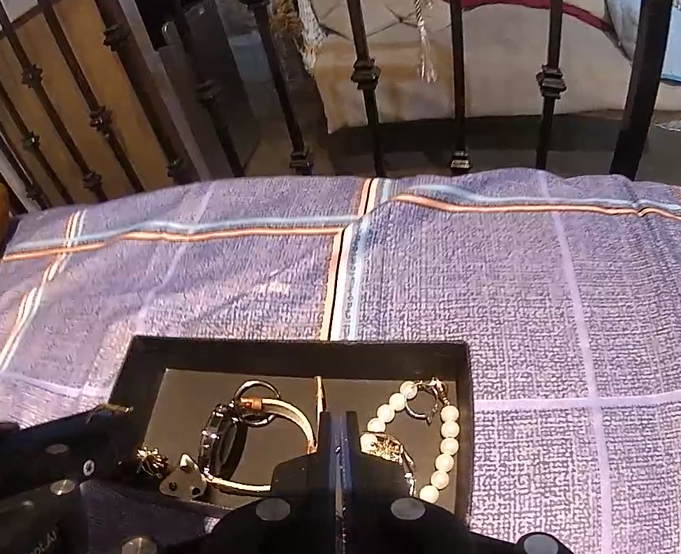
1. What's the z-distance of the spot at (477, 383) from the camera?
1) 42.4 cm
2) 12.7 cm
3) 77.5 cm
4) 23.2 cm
4)
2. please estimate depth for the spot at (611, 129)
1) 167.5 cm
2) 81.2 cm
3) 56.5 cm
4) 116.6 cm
4)
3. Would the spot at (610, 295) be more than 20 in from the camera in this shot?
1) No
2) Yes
1)
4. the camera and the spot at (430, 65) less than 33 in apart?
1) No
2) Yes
2)
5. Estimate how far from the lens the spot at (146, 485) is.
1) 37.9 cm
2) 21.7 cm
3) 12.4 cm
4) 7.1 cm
2)
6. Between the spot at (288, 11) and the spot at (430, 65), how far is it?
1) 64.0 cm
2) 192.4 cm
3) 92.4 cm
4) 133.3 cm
1)
